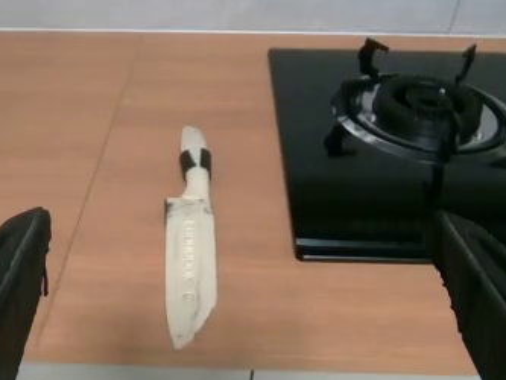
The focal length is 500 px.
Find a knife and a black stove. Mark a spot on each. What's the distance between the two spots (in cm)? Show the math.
Knife: pixel (192, 243), depth ≈ 42.3 cm
Black stove: pixel (499, 137), depth ≈ 55.3 cm
Difference across the image ≈ 36.0 cm
Depth difference = 55.3 − 42.3 = 13.0 cm
Distance = √(difference across the image² + depth difference²) = √(36.0² + 13.0²) = 38.3 cm
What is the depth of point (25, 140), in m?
0.544
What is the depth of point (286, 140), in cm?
55.0
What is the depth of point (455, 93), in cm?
60.3
